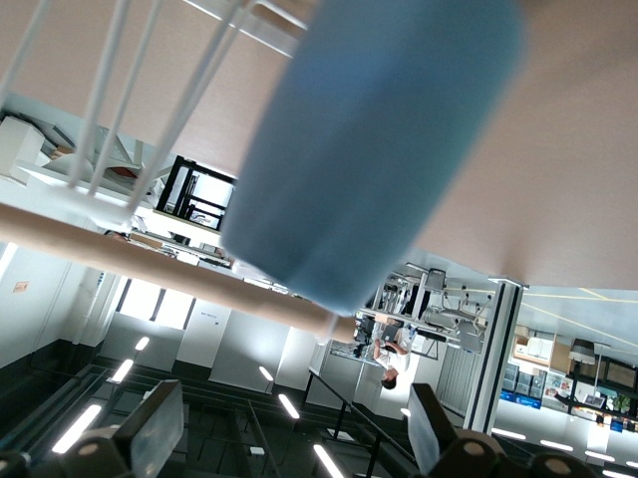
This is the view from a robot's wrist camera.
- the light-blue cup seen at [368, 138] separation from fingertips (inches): 4.2
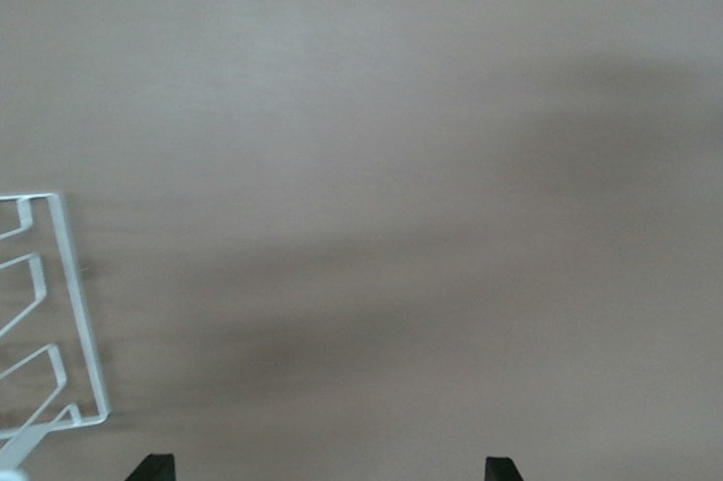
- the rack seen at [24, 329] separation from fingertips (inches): 17.7
